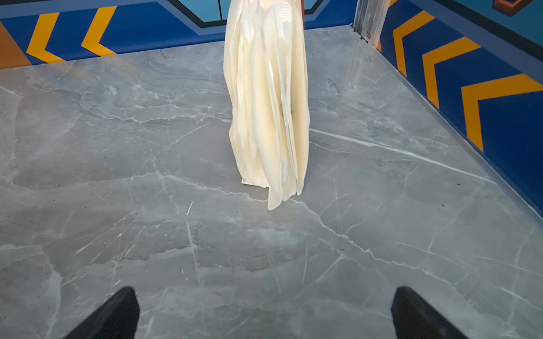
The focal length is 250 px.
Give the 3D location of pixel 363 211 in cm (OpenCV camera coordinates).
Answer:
(7.8, 3.3, 21.7)

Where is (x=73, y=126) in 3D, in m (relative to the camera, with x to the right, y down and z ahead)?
(-0.232, -0.047, 0.289)

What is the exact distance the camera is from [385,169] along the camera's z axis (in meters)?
0.243

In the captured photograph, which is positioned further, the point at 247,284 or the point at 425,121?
the point at 425,121

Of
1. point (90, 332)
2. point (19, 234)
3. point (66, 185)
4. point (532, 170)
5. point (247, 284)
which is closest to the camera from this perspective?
point (90, 332)

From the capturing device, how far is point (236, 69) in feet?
0.619

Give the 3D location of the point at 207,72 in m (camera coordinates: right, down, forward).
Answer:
(-0.092, -0.132, 0.354)

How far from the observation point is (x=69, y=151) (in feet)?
0.870

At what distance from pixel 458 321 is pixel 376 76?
0.889 ft

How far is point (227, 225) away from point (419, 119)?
0.782 feet

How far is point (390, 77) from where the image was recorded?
0.335 meters

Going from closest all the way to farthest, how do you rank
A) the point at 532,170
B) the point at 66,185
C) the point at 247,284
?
1. the point at 247,284
2. the point at 66,185
3. the point at 532,170

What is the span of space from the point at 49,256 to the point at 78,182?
68mm

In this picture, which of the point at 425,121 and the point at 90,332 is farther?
the point at 425,121

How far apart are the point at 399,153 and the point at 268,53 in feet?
0.542

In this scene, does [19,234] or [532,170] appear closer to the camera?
[19,234]

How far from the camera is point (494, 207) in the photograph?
0.217 m

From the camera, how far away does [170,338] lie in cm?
16.6

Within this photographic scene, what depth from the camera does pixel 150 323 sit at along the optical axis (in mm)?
171

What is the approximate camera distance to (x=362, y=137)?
0.269 m

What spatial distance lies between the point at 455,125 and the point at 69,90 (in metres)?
0.526

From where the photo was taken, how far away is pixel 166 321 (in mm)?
172

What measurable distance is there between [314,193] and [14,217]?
265mm
